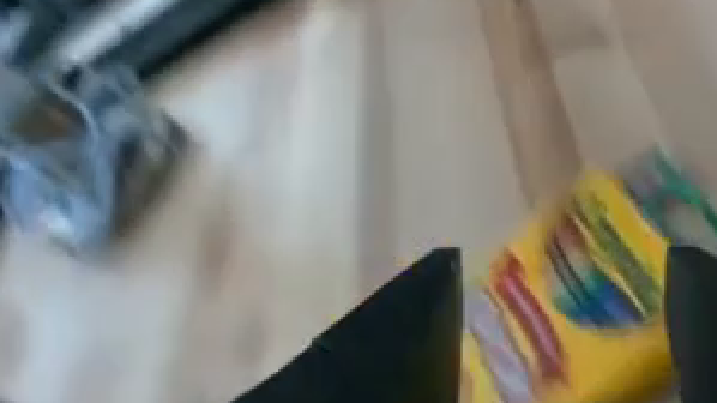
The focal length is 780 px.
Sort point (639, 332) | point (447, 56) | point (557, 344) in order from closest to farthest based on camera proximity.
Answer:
1. point (639, 332)
2. point (557, 344)
3. point (447, 56)

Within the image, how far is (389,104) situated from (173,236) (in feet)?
0.458

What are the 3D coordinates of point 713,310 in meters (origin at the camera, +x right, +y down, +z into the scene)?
(0.040, 0.012, 0.083)

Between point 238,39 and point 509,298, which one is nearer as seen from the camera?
point 509,298

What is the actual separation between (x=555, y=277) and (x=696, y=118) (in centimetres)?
7.2

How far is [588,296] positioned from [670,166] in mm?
54

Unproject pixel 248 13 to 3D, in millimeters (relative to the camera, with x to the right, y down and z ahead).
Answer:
(-74, -130, 545)

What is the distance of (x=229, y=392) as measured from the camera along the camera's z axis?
32.3 cm

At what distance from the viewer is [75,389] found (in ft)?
1.311

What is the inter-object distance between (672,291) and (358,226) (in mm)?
237

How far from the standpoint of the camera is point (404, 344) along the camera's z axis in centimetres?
7.6

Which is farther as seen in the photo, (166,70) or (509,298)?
(166,70)

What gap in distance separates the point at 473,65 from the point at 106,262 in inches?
9.51

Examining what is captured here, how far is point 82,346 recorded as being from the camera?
422 millimetres

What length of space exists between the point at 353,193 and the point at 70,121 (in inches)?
7.87

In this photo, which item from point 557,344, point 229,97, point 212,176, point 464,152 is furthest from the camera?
point 229,97

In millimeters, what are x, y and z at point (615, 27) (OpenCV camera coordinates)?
(102, -70, 296)

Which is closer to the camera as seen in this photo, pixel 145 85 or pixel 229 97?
pixel 229 97

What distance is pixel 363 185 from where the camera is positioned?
34.5cm

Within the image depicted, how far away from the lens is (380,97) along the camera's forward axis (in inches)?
14.92

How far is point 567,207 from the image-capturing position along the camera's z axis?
0.821 ft

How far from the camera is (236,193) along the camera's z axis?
1.363 feet

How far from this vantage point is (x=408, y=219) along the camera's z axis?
1.023ft
